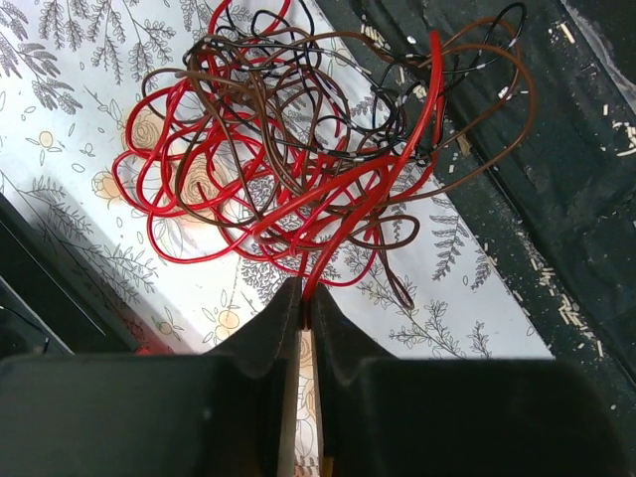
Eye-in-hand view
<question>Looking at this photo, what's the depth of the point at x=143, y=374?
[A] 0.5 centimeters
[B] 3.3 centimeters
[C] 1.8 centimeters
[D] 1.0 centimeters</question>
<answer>B</answer>
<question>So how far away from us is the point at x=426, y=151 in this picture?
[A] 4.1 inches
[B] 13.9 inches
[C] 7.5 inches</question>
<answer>C</answer>
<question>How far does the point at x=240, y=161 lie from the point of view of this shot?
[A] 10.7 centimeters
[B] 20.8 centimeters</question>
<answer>B</answer>
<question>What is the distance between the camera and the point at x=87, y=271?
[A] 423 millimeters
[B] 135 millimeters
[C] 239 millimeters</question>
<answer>C</answer>
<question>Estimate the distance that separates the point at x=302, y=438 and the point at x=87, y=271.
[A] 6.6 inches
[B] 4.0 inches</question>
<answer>A</answer>
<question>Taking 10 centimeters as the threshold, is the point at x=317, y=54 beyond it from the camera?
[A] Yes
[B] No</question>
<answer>A</answer>
